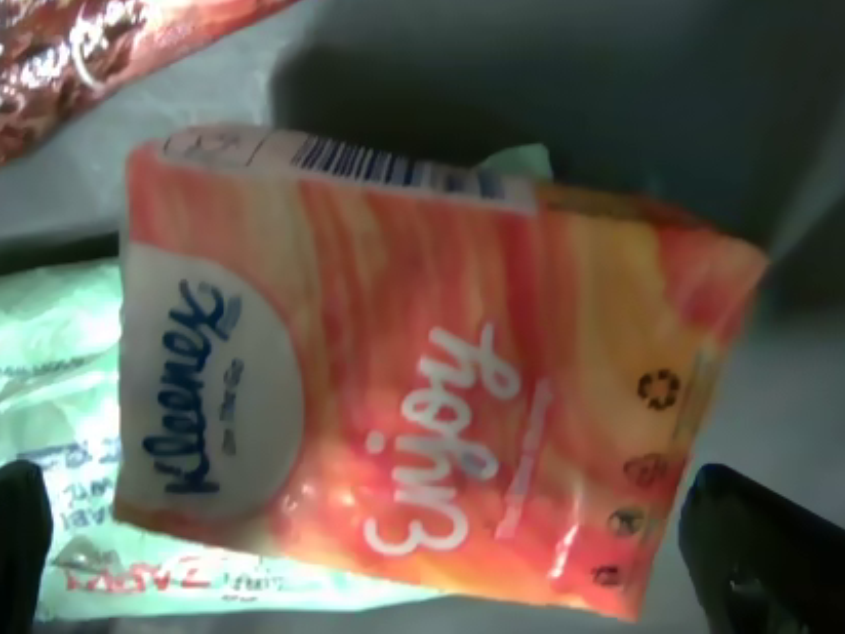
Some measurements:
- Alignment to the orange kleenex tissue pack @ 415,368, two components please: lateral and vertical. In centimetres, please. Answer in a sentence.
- Slide 0.7 centimeters to the right and 2.8 centimeters up.
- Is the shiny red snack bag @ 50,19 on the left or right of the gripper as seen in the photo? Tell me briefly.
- Easy: left.
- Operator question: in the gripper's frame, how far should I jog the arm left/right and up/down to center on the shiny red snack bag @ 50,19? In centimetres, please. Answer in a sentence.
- To line the gripper up with the shiny red snack bag @ 50,19 in its own frame, it should move 4.3 centimeters to the left and 6.2 centimeters up.
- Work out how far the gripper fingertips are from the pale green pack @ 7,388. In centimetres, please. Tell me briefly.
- roughly 7.1 centimeters
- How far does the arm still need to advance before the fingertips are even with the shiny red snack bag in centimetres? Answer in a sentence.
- I'd say 3.0 centimeters.
